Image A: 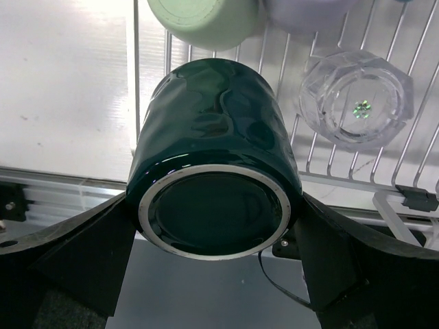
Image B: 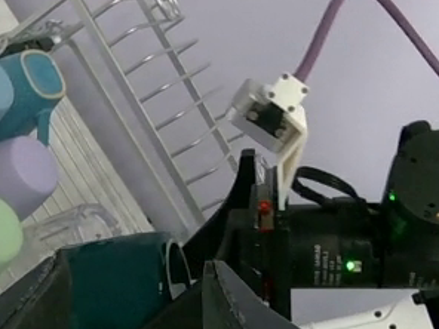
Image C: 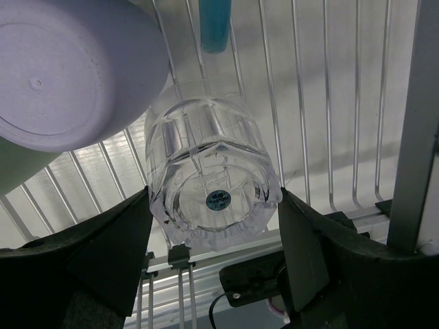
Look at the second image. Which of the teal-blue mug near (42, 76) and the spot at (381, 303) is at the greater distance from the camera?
The spot at (381, 303) is further away.
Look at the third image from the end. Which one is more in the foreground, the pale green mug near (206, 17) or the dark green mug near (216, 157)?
The dark green mug is closer.
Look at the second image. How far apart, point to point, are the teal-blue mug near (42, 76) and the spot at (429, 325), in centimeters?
Straight line: 43.7cm.
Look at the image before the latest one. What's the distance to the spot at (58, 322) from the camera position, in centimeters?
12.8cm or so.
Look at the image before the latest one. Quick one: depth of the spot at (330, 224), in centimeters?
About 36.8cm from the camera.
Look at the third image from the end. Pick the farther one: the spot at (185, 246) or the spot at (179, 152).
The spot at (185, 246), by depth.
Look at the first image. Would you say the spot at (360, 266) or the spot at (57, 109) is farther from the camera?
The more distant is the spot at (57, 109).
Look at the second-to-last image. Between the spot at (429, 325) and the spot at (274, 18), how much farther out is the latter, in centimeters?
The spot at (274, 18) is farther by 19.6cm.
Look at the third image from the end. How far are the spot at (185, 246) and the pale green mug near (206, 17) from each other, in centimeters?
Just about 13.3cm.
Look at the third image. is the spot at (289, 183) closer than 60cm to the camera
yes
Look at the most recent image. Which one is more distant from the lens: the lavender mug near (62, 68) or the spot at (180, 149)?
The spot at (180, 149) sits farther back.
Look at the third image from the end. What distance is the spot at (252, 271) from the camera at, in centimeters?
I'd estimate 43.1cm.
